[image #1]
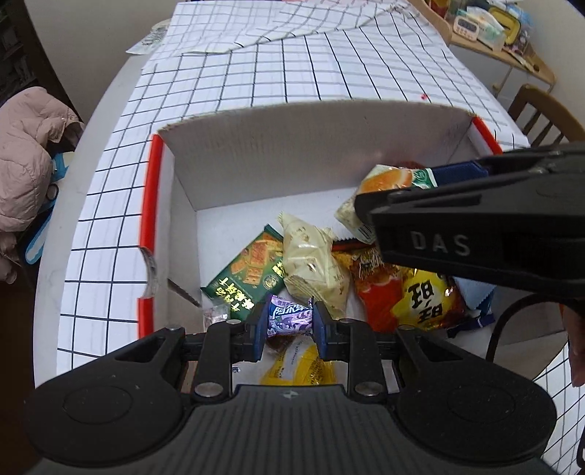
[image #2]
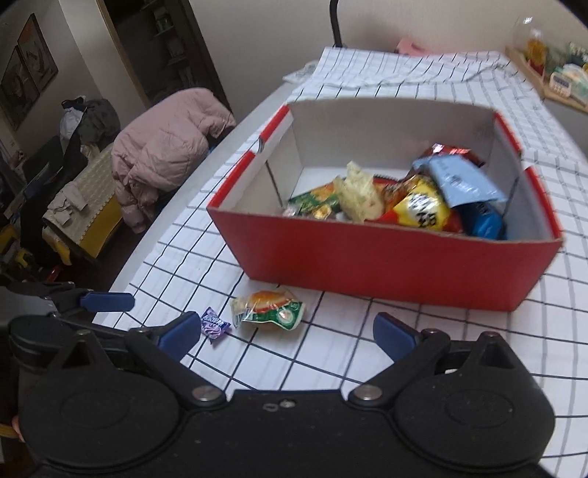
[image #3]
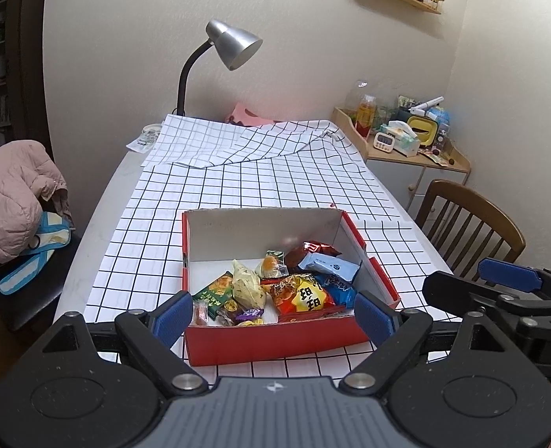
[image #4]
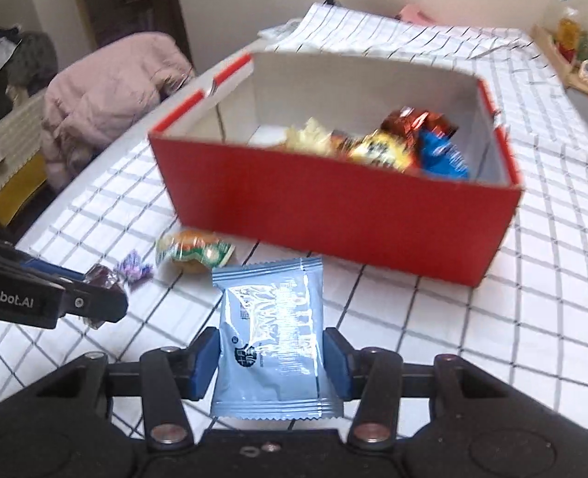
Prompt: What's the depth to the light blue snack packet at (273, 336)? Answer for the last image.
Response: Maybe 14 cm.

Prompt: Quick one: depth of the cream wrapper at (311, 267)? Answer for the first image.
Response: The cream wrapper at (311, 267) sits about 19 cm away.

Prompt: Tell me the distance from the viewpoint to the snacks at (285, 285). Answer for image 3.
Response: About 44 cm.

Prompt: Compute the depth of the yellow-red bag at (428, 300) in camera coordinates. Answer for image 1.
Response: 17 cm.

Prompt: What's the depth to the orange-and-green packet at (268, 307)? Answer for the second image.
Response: The orange-and-green packet at (268, 307) sits about 23 cm away.

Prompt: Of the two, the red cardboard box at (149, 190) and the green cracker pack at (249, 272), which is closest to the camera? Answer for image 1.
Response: I'd say the red cardboard box.

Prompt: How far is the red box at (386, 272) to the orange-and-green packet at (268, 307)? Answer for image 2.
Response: 10 cm

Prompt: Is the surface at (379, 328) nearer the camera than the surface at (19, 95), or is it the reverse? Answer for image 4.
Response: The surface at (379, 328), by the look of it.

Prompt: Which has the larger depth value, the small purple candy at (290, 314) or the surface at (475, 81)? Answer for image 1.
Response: The surface at (475, 81) is deeper.

